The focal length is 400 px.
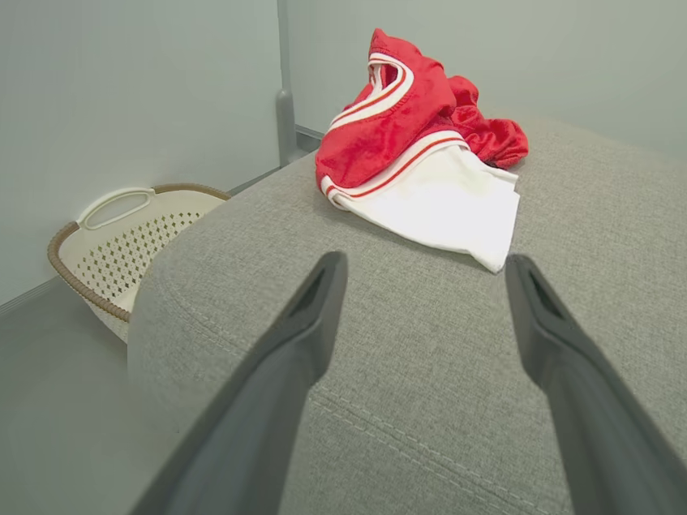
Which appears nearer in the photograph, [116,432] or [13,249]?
[116,432]

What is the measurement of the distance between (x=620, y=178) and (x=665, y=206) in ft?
0.17

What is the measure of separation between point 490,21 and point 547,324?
0.85 meters

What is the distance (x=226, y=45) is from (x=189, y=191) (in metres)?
0.25

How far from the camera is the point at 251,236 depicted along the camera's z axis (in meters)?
0.29

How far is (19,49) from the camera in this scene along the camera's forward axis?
19.01 inches

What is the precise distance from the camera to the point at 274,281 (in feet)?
0.84

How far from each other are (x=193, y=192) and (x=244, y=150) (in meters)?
0.15

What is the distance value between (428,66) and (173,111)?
44.8cm

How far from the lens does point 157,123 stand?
2.136 ft

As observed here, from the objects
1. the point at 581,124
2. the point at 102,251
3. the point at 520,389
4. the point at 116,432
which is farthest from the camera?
the point at 581,124

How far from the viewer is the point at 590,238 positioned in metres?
0.27

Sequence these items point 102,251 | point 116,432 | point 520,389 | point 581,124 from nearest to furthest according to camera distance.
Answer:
point 520,389 < point 116,432 < point 102,251 < point 581,124

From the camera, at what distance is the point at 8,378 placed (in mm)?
567

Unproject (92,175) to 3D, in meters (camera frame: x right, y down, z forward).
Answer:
(-0.350, -0.117, 0.611)

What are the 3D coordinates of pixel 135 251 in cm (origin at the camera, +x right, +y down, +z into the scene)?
(-33.5, -1.0, 70.6)

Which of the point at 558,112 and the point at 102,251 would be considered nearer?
the point at 102,251

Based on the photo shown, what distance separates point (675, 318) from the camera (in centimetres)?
21.4

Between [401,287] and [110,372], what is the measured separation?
0.49 m

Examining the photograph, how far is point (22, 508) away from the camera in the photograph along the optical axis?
1.468ft

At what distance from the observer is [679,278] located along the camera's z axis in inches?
9.33

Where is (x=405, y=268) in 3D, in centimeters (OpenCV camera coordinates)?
(4.1, 0.7, 25.6)

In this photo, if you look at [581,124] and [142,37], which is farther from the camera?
[581,124]
